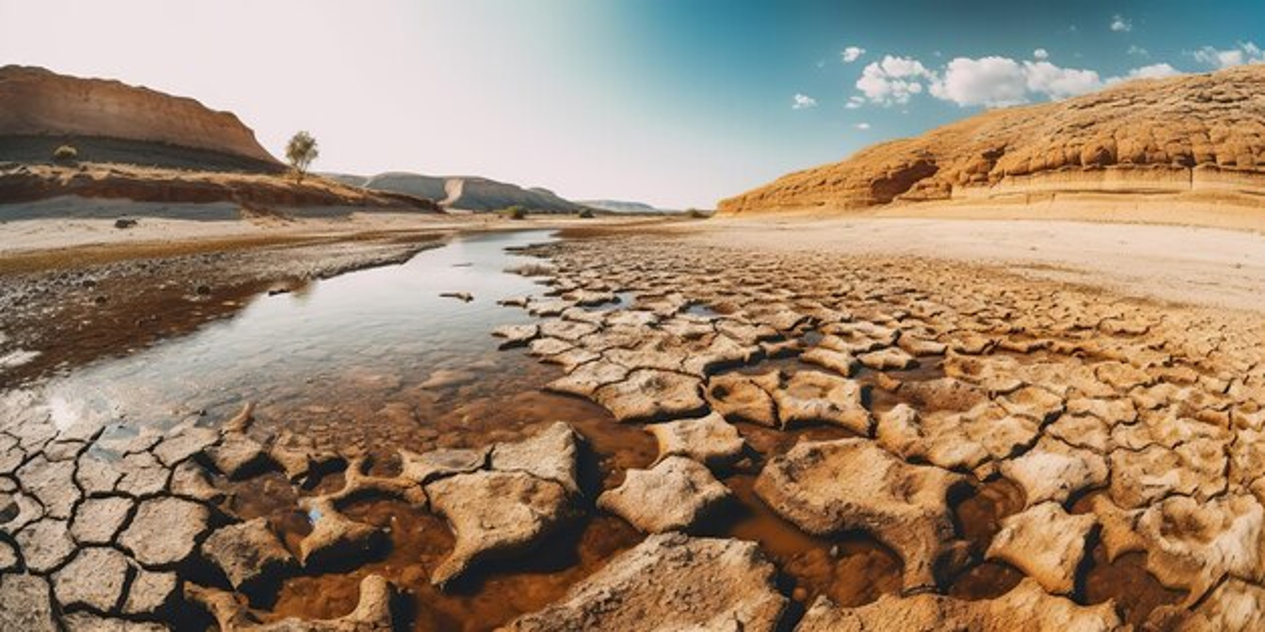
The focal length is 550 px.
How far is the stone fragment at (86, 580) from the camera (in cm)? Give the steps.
Edge pixels: (51, 576), (129, 575)
Real span ≈ 28.5 cm
Span in pixels = √((129 - 51)² + (576 - 575)²) = 78 px
Distance = focal length · real span / span in pixels = 550 · 28.5 / 78 = 201.0 cm
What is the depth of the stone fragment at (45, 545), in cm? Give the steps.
Edge pixels: (20, 555), (70, 535)
Real span ≈ 21.4 cm
Span in pixels = √((70 - 20)² + (555 - 535)²) = 54 px
Distance = focal length · real span / span in pixels = 550 · 21.4 / 54 = 218.0 cm
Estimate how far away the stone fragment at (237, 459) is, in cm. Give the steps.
Edge pixels: (207, 455), (266, 455)
Real span ≈ 32.3 cm
Span in pixels = 266 - 207 = 59 px
Distance = focal length · real span / span in pixels = 550 · 32.3 / 59 = 301.1 cm
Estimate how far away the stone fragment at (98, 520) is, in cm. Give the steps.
Edge pixels: (74, 517), (128, 517)
Real span ≈ 23.6 cm
Span in pixels = 128 - 74 = 54 px
Distance = focal length · real span / span in pixels = 550 · 23.6 / 54 = 240.4 cm
